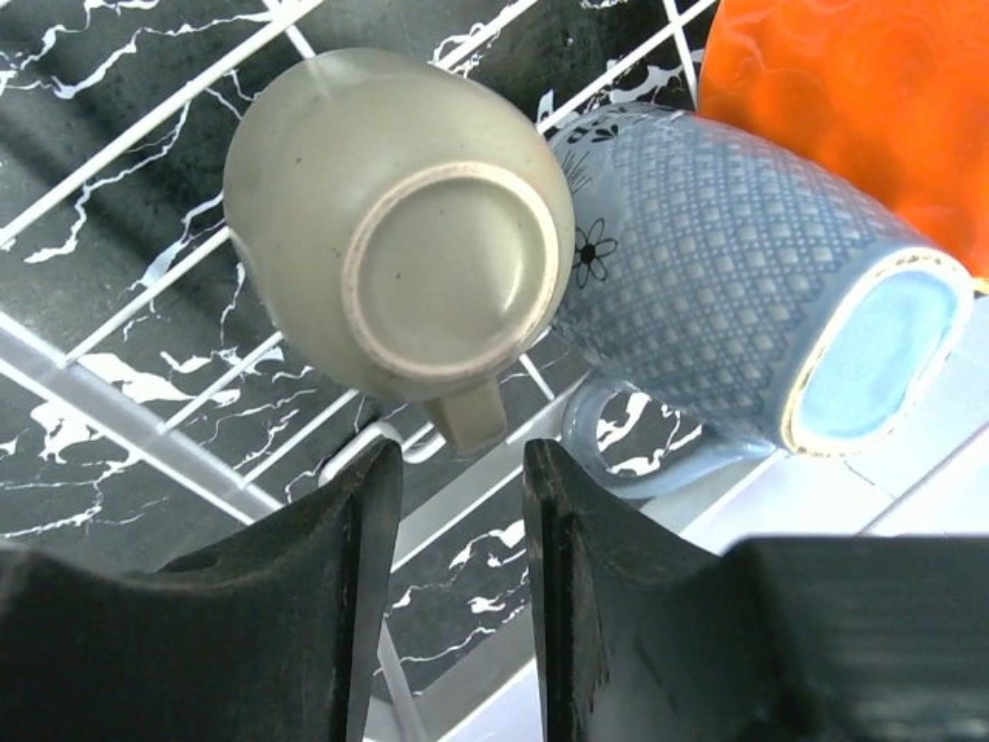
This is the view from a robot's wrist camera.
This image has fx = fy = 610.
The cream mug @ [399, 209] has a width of 72 mm.
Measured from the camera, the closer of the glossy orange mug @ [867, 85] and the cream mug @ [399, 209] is the cream mug.
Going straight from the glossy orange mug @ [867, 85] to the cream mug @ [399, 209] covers 105 mm.
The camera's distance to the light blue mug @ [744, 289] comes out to 111 mm.
